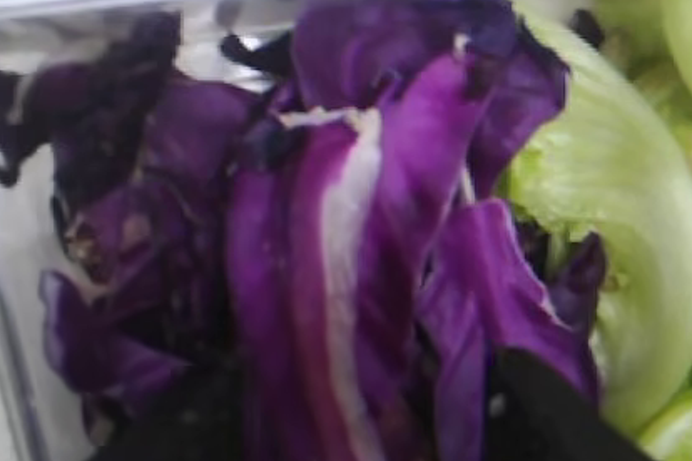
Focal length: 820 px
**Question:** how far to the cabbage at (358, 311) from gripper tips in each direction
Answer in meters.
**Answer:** 0.001 left, 0.006 up and 0.019 forward

